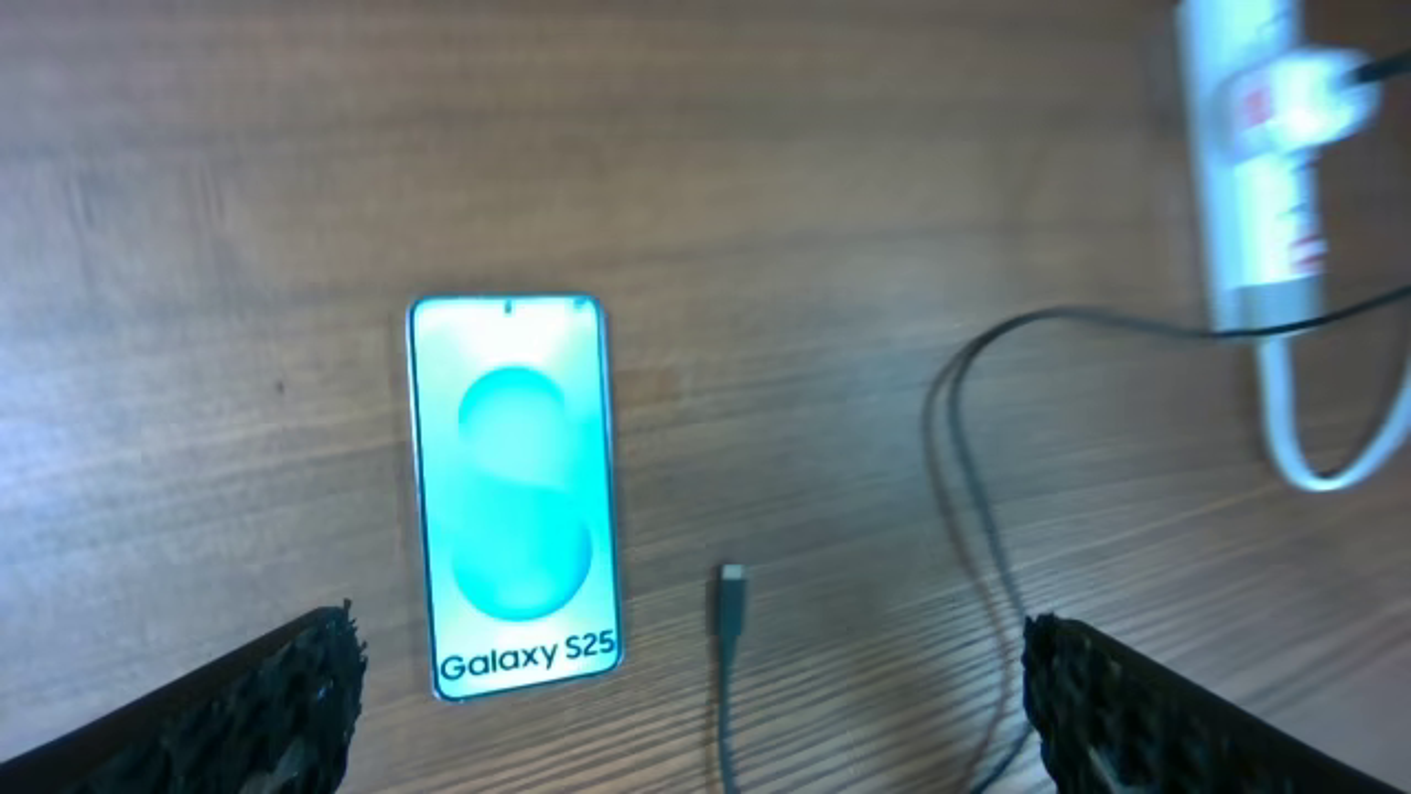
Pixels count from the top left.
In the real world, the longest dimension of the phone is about 14.5 cm.
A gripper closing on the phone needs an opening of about 6.9 cm.
